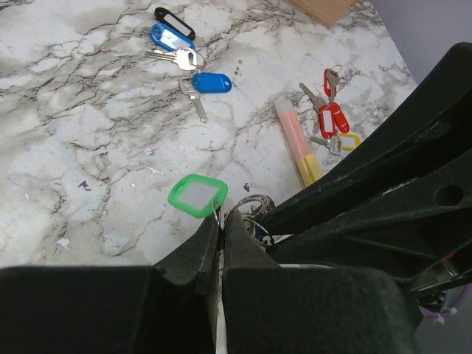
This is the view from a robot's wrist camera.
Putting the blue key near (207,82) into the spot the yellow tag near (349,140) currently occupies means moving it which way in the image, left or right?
right

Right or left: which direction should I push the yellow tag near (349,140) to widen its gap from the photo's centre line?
right

